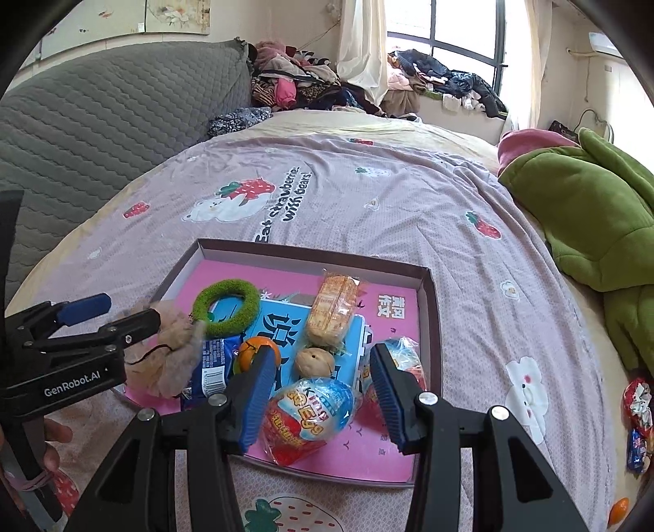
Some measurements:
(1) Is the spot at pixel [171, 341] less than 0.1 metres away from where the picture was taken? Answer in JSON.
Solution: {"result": false}
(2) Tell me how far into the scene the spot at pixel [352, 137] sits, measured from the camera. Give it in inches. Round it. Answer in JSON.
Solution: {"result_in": 30}
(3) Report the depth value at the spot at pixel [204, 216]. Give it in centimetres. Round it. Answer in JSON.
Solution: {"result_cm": 39}
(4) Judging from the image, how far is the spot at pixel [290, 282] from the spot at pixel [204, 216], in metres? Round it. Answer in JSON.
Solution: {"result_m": 0.23}
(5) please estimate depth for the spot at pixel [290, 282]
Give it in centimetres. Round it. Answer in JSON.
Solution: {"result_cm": 29}
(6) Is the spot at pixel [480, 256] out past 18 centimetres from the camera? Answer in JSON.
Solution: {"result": true}
